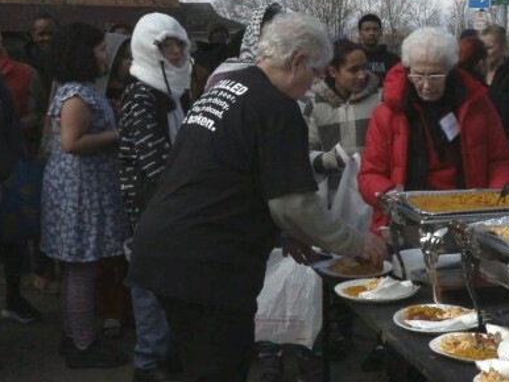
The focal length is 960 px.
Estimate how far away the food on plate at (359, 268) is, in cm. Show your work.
Opposite edges: (329, 265), (381, 272)
Actual size: about 17.3 cm
Apparent size = sqrt((381 - 329)^2 + (272 - 265)^2) = 52 px
Distance = focal length * actual size / apparent size = 960 * 17.3 / 52 = 319.4 cm
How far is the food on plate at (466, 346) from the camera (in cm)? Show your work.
Opposite edges: (440, 346), (498, 346)
Actual size: about 13.2 cm
Apparent size = 498 - 440 = 58 px
Distance = focal length * actual size / apparent size = 960 * 13.2 / 58 = 218.5 cm
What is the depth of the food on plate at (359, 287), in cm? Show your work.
Opposite edges: (343, 293), (380, 280)
Actual size: about 11.5 cm
Apparent size = sqrt((380 - 343)^2 + (293 - 280)^2) = 39 px
Distance = focal length * actual size / apparent size = 960 * 11.5 / 39 = 283.1 cm
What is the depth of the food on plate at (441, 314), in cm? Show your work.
Opposite edges: (405, 309), (471, 311)
Actual size: about 17.3 cm
Apparent size = sqrt((471 - 405)^2 + (311 - 309)^2) = 66 px
Distance = focal length * actual size / apparent size = 960 * 17.3 / 66 = 251.6 cm
